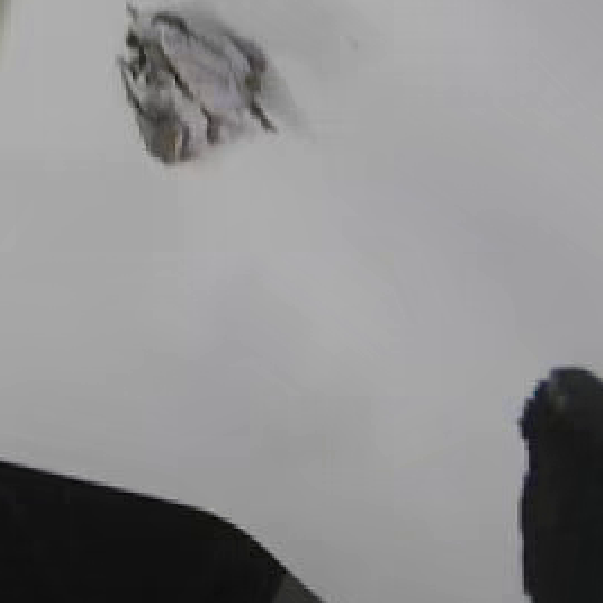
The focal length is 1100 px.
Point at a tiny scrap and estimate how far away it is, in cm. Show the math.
Pixel: (192, 75)
Opposite edges: (126, 94), (259, 50)
Size in pixels = sqrt((259 - 126)^2 + (94 - 50)^2) = 140 px
Actual size ≈ 4.0 cm
Depth = focal length * actual size / size in pixels = 1100 * 4.0 / 140 = 31.4 cm
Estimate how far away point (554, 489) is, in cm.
10.8
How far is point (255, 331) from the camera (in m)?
0.329
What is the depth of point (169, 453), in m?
0.343
